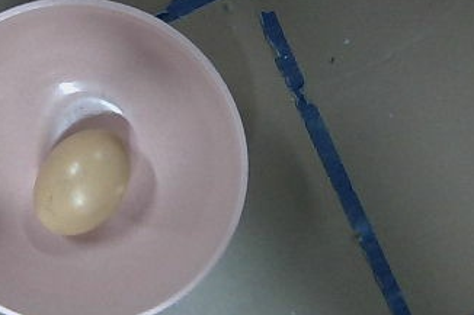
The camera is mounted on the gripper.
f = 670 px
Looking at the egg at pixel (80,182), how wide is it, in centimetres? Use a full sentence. The estimated width of the egg at pixel (80,182) is 4.3 cm.
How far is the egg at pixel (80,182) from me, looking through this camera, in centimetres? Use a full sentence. The distance between the lens and the egg at pixel (80,182) is 32.5 cm.
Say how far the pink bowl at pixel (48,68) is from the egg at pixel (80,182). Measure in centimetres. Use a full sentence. The actual distance between the pink bowl at pixel (48,68) and the egg at pixel (80,182) is close to 6.0 cm.
